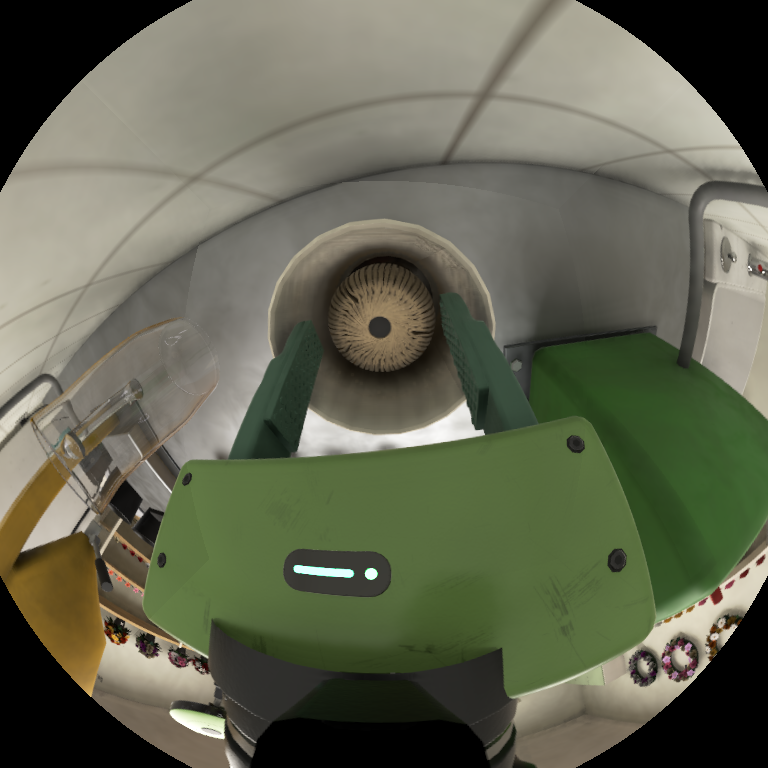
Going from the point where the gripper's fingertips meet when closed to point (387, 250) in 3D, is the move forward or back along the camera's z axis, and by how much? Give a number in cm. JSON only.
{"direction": "forward", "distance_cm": 2.9}

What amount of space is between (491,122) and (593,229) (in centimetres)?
17.1

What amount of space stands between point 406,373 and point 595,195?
272mm

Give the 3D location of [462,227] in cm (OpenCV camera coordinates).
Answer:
(6.7, -13.4, 18.6)

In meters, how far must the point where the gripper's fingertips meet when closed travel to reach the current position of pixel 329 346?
0.06

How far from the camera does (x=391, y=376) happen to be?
19.8 centimetres

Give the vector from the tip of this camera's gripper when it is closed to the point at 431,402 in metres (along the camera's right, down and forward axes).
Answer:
(0.033, 0.049, 0.017)

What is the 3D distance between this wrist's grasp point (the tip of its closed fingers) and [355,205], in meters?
0.12

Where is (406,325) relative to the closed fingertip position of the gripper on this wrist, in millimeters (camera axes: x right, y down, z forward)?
(17, 1, 16)

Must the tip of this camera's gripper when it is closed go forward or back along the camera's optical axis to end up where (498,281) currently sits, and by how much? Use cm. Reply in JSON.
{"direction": "forward", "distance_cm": 6.6}

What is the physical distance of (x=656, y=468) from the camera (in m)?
0.08

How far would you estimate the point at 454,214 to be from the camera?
18.1 centimetres

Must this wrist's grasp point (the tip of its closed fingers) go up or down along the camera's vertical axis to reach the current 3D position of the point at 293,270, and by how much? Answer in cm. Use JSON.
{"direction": "up", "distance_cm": 1.7}

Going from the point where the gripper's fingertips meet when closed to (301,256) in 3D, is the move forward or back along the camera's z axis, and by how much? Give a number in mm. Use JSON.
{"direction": "back", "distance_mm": 35}

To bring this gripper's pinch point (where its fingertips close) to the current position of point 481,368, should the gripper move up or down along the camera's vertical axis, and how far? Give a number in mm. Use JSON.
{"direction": "down", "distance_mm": 32}

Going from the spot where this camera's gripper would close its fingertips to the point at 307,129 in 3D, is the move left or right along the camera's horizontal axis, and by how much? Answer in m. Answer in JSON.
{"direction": "left", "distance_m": 0.033}

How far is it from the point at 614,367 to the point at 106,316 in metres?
0.64

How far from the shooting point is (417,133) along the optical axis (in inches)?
4.00

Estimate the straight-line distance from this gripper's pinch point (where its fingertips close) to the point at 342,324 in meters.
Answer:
0.03

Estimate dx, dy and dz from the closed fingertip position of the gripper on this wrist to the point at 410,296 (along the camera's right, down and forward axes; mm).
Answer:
(19, -15, 7)
